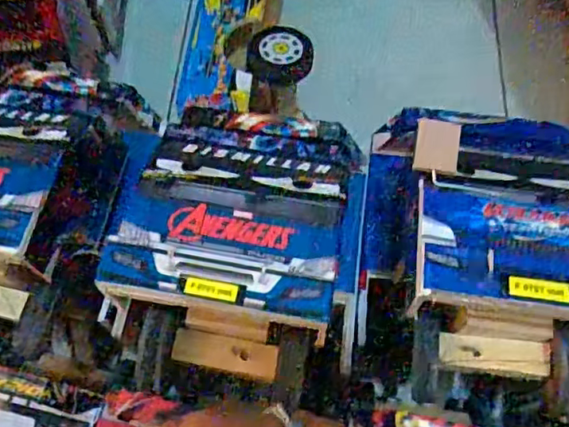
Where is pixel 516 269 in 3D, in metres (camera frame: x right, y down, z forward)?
(0.097, 0.023, 0.242)

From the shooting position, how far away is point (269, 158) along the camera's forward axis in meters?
0.286

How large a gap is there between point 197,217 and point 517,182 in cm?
15.0

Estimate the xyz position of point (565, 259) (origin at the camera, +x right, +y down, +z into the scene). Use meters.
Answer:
(0.120, 0.020, 0.249)

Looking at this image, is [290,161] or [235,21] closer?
[290,161]

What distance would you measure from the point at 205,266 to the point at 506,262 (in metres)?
0.126

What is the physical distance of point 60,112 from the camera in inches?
12.05

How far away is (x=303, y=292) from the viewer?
0.238 metres

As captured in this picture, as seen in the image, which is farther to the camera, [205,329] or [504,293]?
[205,329]

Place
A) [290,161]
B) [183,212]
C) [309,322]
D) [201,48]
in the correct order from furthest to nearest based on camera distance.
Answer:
1. [201,48]
2. [290,161]
3. [183,212]
4. [309,322]

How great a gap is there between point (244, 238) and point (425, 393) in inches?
4.51

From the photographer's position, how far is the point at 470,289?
0.241 m

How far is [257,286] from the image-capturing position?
23.9cm

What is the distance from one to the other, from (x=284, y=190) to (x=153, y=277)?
7.2cm

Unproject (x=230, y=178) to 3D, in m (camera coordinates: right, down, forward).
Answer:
(-0.026, -0.016, 0.273)

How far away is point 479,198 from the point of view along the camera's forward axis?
0.263 metres

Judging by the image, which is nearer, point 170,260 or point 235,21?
point 170,260

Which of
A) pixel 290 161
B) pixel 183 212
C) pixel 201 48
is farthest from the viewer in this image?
pixel 201 48

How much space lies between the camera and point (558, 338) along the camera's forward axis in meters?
0.272

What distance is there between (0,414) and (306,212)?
0.697 feet

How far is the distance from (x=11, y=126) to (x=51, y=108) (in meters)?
0.024

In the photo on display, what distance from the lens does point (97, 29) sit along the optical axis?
2.032 ft

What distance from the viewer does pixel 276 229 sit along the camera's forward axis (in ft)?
0.842
